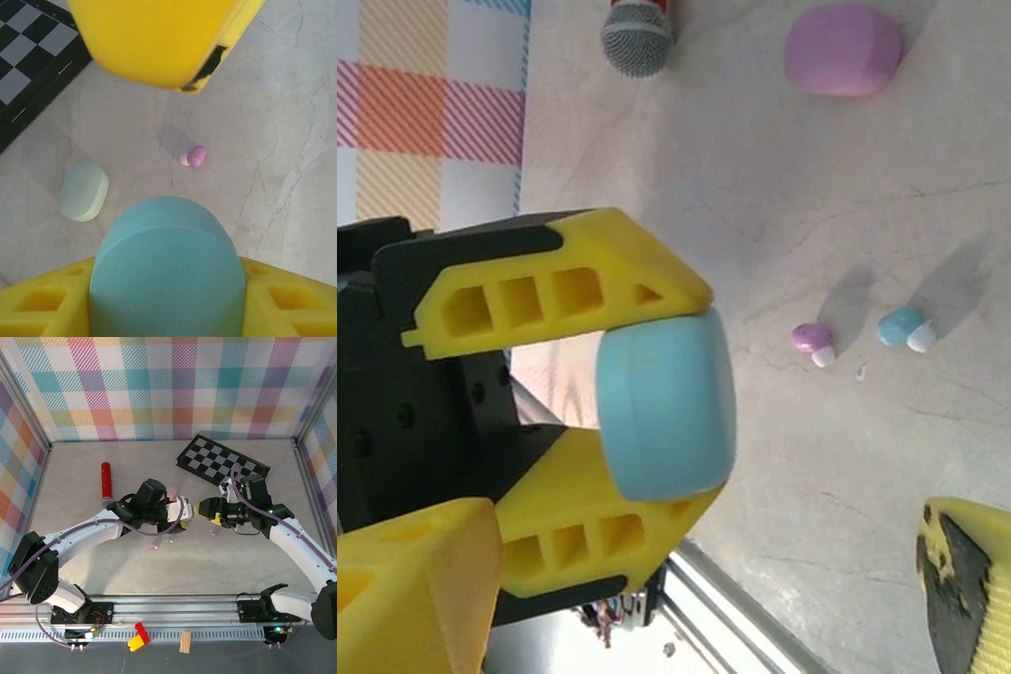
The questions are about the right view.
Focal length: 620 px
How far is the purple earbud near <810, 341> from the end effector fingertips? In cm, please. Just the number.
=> 23.8
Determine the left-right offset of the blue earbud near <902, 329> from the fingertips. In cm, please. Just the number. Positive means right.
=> 8.9
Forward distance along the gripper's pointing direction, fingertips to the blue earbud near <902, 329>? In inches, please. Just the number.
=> 6.9
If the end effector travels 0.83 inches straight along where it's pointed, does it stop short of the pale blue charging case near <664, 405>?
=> yes
